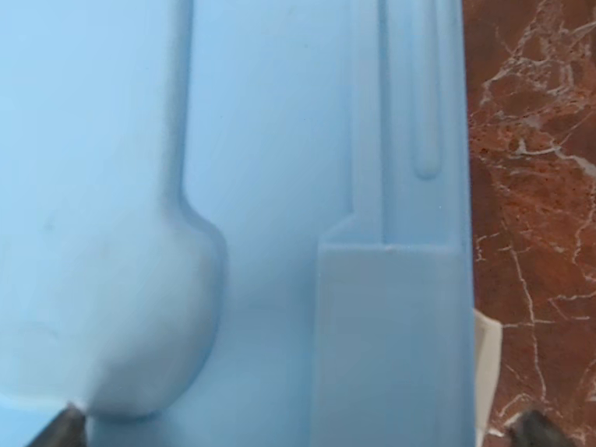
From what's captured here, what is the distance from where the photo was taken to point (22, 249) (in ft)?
0.369

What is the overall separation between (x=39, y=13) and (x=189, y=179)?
5.3cm

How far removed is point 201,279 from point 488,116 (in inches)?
8.09

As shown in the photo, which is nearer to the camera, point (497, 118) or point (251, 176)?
point (251, 176)

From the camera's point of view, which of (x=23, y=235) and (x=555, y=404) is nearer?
(x=23, y=235)

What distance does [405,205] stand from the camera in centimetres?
9.6

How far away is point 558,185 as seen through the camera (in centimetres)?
25.8

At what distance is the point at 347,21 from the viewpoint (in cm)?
10.1

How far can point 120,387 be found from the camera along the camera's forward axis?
0.107 metres

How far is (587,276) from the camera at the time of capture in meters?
0.256

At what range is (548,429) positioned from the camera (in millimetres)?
90

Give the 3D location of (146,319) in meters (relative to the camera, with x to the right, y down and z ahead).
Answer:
(-0.029, 0.017, 0.106)

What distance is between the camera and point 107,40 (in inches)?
4.34

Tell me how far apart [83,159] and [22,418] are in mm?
50

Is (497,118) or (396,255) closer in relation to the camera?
(396,255)

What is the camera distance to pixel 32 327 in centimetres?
11.1

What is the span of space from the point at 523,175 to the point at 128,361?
0.216 metres

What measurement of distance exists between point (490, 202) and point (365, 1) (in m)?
0.188

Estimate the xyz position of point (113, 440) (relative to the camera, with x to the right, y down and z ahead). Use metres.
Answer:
(-0.035, 0.038, 0.108)

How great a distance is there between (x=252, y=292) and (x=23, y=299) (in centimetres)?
4.8

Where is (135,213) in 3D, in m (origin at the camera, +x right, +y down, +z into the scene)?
(-0.033, -0.002, 0.107)
